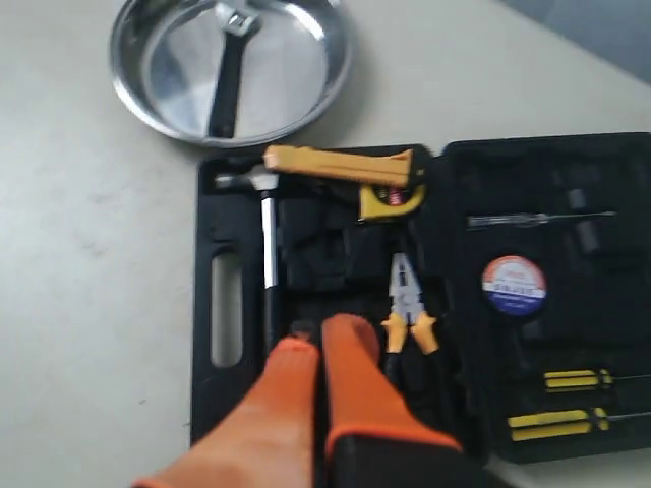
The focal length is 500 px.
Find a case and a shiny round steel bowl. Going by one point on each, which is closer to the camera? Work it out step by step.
Case: pixel (586, 319), depth: about 42.0 cm
Shiny round steel bowl: pixel (166, 41), depth: about 52.8 cm
Depths: 42.0 < 52.8
Closer to the camera: case
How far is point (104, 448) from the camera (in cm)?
37.8
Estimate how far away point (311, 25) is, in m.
0.542
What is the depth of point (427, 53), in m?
0.564
